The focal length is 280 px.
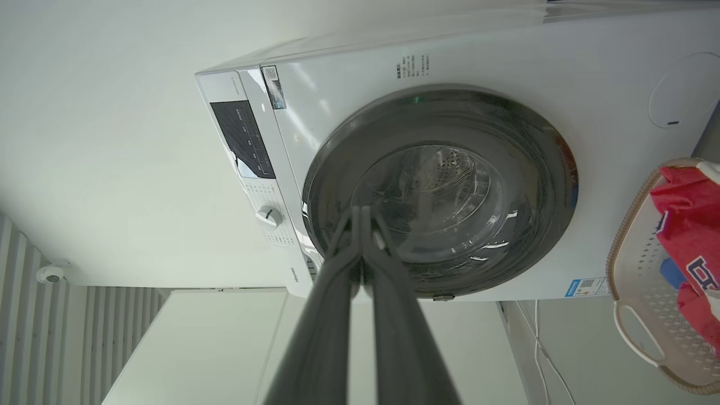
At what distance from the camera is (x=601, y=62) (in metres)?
0.37

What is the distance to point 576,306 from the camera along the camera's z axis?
86.1cm

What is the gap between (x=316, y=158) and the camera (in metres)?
0.45

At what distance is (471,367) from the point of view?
3.929 ft

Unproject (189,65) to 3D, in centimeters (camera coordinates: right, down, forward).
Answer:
(-51.8, -41.4, 84.6)

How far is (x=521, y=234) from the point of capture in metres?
0.52

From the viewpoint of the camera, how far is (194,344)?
132.9cm

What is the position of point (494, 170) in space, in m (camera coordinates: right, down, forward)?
(0.234, -0.051, 0.474)

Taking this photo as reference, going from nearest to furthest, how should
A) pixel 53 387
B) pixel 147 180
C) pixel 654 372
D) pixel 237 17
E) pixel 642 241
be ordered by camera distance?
pixel 642 241 < pixel 654 372 < pixel 237 17 < pixel 147 180 < pixel 53 387

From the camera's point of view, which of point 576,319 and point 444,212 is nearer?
point 444,212

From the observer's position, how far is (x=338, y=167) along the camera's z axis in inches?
18.01

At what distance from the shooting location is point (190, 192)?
114.8 centimetres

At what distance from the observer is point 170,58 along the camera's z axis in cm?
85.5

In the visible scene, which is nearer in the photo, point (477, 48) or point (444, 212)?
point (477, 48)

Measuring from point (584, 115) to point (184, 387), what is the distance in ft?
5.33

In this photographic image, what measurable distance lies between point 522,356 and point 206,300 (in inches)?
63.79

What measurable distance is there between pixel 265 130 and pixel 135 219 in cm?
121.0

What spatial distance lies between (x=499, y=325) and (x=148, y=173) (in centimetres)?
170.9

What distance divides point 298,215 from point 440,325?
1.12m

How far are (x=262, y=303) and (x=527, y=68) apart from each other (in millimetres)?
1494

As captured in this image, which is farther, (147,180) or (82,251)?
(82,251)

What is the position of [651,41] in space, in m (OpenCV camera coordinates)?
(0.395, -0.213, 0.349)

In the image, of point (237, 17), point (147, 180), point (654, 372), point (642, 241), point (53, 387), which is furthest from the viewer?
point (53, 387)
